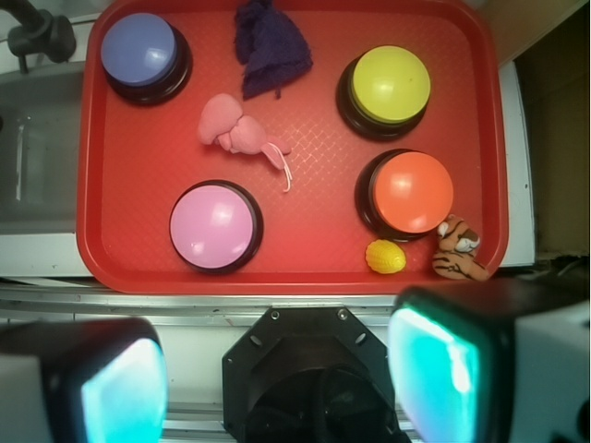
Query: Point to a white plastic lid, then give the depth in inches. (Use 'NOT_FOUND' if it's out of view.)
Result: NOT_FOUND
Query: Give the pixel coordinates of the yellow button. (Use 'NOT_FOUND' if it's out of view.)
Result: column 390, row 83
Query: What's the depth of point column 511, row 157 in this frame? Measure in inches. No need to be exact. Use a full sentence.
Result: Point column 511, row 157 appears at a camera distance of 12 inches.
